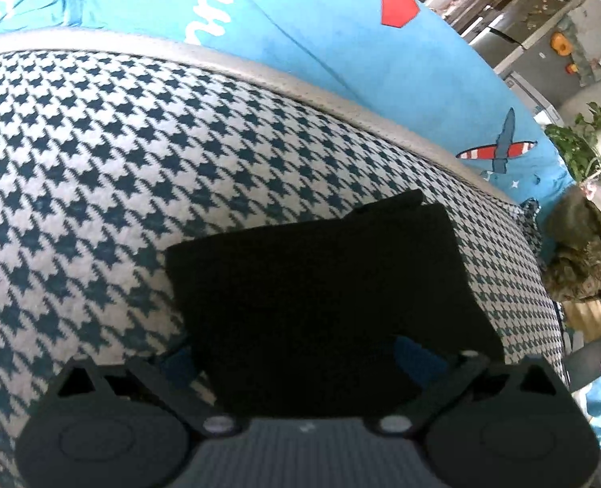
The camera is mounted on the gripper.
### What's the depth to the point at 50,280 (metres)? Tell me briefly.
From the lens, the point at 50,280 is about 0.114m away.

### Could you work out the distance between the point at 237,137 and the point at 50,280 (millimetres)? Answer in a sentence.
Measured in 3D, the distance from the point at 237,137 to the point at 50,280 is 161mm.

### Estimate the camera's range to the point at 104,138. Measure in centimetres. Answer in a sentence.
The distance from the camera to the point at 104,138 is 15.8cm.

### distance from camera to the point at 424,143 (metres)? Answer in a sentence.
The camera sees the point at 424,143 at a depth of 0.373m.

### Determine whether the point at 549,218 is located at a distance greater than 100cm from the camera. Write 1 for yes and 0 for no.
0

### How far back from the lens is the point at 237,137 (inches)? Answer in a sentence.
The distance between the lens and the point at 237,137 is 8.4in.

